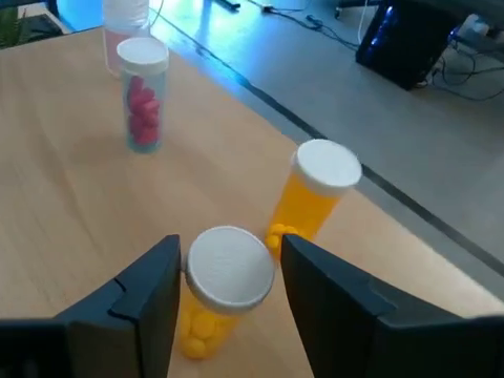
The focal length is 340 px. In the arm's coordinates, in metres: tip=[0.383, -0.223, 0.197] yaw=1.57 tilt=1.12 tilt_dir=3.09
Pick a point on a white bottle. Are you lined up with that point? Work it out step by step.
White bottle: at (124, 16)
Going straight down, the gripper lands at: (237, 247)
Offset right in the image ≈ -0.065 m
Offset up in the image ≈ 0.177 m
Image right, in the arm's axes = (cos(yaw), sin(yaw)) = (cos(1.57), sin(1.57)) = (0.001, 1.000)
Image up, in the arm's axes = (-sin(yaw), cos(yaw)) = (-1.000, 0.001)
Move = offset right × image right + offset up × image up = -0.065 × (0.001, 1.000) + 0.177 × (-1.000, 0.001) = (-0.177, -0.065) m
Goal = tip + move = (0.383, -0.223) + (-0.177, -0.065) = (0.206, -0.288) m
Distance to move = √((-0.177)² + (-0.065)²) = 0.189 m
Lined up (within 0.02 m)? 0.189 ≥ 0.02, so no
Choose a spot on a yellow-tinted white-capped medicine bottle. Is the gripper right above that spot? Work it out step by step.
Yellow-tinted white-capped medicine bottle: at (223, 289)
Going straight down, the gripper lands at: (237, 247)
Offset right in the image ≈ -0.006 m
Offset up in the image ≈ -0.018 m
Image right, in the arm's axes = (cos(yaw), sin(yaw)) = (cos(1.57), sin(1.57)) = (0.001, 1.000)
Image up, in the arm's axes = (-sin(yaw), cos(yaw)) = (-1.000, 0.001)
Move = offset right × image right + offset up × image up = -0.006 × (0.001, 1.000) + (-0.018) × (-1.000, 0.001) = (0.018, -0.006) m
Goal = tip + move = (0.383, -0.223) + (0.018, -0.006) = (0.401, -0.229) m
Distance to move = √(0.018² + (-0.006)²) = 0.019 m
Lined up (within 0.02 m)? 0.019 < 0.02, so yes
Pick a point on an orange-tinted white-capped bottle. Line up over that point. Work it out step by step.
Orange-tinted white-capped bottle: at (313, 200)
Going straight down, the gripper lands at: (237, 247)
Offset right in the image ≈ 0.034 m
Offset up in the image ≈ 0.028 m
Image right, in the arm's axes = (cos(yaw), sin(yaw)) = (cos(1.57), sin(1.57)) = (0.001, 1.000)
Image up, in the arm's axes = (-sin(yaw), cos(yaw)) = (-1.000, 0.001)
Move = offset right × image right + offset up × image up = 0.034 × (0.001, 1.000) + 0.028 × (-1.000, 0.001) = (-0.028, 0.034) m
Goal = tip + move = (0.383, -0.223) + (-0.028, 0.034) = (0.355, -0.189) m
Distance to move = √((-0.028)² + 0.034²) = 0.044 m
Lined up before moving (within 0.02 m)? 0.044 ≥ 0.02, so no
